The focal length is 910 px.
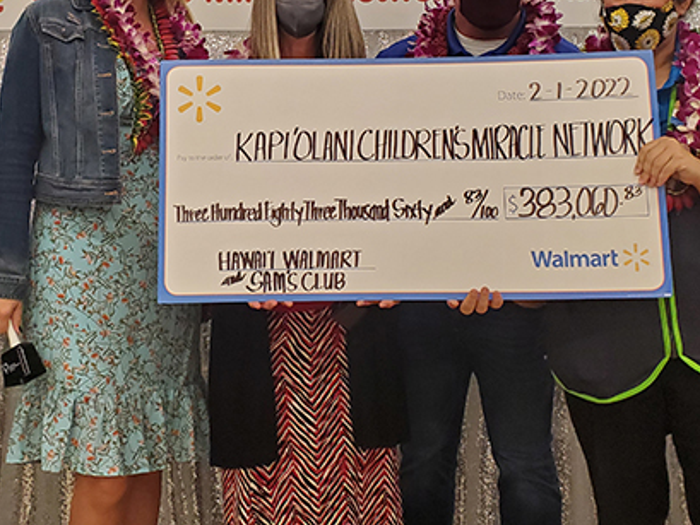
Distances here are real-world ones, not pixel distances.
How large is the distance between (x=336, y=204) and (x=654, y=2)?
2.39 feet

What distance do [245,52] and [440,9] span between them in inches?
18.4

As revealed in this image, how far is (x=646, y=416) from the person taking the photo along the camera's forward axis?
1.77 m

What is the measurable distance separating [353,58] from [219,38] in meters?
0.95

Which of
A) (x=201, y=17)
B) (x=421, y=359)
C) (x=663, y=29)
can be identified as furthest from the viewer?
(x=201, y=17)

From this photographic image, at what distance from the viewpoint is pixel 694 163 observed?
1.68 meters

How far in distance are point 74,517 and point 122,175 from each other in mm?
743

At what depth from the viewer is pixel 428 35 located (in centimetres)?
205

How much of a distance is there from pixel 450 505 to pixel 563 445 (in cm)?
67

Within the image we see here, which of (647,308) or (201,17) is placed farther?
(201,17)

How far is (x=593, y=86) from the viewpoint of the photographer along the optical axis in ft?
5.77

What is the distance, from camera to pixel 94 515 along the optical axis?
1.95 m

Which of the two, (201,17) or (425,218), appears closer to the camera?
(425,218)

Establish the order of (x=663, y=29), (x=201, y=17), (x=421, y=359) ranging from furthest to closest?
1. (x=201, y=17)
2. (x=421, y=359)
3. (x=663, y=29)

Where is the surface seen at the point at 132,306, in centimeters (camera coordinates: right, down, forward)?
(-46, 9, 191)

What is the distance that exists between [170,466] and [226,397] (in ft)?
2.90

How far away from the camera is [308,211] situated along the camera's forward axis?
5.89ft

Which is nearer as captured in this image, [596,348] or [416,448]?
[596,348]

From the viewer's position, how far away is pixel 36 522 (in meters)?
2.68

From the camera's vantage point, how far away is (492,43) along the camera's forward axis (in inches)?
79.1

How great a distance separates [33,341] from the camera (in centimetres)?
192

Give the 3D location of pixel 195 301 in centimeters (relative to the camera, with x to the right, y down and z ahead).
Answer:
(-30, 7, 176)

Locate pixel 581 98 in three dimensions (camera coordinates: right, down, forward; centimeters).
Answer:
(45, -32, 176)
